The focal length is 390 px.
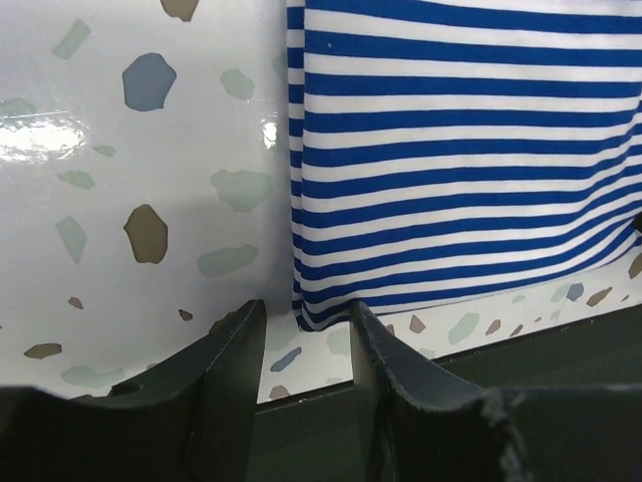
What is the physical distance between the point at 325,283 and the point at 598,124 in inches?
4.78

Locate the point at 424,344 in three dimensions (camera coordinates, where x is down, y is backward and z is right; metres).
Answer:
(0.051, -0.199, 0.050)

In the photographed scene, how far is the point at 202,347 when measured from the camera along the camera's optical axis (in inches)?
3.78

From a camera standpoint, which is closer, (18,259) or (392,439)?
(392,439)

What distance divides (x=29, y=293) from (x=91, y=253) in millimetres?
22

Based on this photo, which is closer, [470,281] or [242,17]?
[242,17]

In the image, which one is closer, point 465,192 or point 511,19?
point 511,19

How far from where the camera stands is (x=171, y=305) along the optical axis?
0.138 meters

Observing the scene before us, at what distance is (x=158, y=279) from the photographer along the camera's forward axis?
0.131 metres

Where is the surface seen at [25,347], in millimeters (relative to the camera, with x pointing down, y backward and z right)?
(34, -126, -98)

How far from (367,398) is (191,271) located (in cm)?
7.6

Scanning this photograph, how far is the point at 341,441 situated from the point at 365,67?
183mm

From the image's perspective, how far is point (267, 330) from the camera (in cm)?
15.9

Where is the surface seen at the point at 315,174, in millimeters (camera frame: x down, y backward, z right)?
(-22, -122, -4)

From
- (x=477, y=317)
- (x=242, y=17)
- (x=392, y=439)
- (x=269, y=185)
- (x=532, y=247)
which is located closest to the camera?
(x=392, y=439)

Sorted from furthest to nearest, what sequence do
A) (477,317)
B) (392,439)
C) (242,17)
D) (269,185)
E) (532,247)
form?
1. (477,317)
2. (532,247)
3. (269,185)
4. (242,17)
5. (392,439)

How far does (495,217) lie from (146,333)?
14.0cm

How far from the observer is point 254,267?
14.2 cm

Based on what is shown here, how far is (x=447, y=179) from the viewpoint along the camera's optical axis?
0.460ft

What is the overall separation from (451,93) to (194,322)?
120mm

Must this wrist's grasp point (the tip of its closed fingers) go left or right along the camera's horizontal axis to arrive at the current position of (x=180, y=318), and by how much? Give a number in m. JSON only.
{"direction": "left", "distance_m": 0.045}

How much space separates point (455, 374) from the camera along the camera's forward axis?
21.7cm

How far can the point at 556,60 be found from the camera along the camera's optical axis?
133mm

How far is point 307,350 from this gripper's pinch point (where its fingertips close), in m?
0.033

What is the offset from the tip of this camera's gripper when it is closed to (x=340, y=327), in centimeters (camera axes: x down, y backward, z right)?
(1.2, -2.4, 1.4)

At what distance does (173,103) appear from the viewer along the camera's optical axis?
0.108m

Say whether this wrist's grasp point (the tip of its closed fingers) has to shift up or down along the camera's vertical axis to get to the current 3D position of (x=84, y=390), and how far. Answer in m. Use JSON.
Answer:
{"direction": "down", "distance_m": 0.029}
